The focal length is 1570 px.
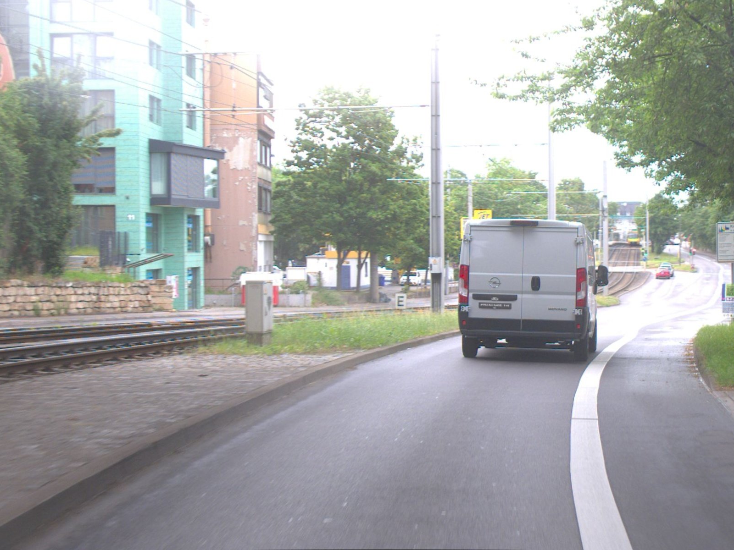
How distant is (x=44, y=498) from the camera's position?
29.0 feet

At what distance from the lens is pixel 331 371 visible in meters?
19.4

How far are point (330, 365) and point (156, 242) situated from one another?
6089 centimetres

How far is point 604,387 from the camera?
19021 millimetres

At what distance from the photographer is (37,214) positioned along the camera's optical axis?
5872 centimetres

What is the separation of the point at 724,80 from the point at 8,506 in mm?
17615

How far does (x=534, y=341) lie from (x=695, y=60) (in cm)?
515

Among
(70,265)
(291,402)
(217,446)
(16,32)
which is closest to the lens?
(217,446)

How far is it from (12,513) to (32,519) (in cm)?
29

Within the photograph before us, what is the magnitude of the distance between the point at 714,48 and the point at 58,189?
39816 millimetres

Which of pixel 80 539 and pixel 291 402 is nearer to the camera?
pixel 80 539

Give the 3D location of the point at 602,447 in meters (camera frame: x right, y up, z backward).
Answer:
(1.91, -1.38, -12.70)

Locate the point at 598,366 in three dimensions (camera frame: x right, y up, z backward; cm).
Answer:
(335, -132, -2265)

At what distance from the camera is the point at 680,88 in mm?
25605

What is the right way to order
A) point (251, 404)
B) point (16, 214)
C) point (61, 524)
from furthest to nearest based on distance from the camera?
point (16, 214)
point (251, 404)
point (61, 524)

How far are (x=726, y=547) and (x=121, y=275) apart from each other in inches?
2268

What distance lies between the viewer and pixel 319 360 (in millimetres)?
20711

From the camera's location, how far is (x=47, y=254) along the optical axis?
58731 millimetres

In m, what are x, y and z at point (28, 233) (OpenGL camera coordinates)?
(-12.74, 1.53, -59.15)

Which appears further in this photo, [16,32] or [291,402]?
[16,32]

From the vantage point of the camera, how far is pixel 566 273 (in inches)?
937

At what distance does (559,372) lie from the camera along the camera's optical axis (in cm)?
2165

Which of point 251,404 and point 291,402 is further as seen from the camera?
point 291,402
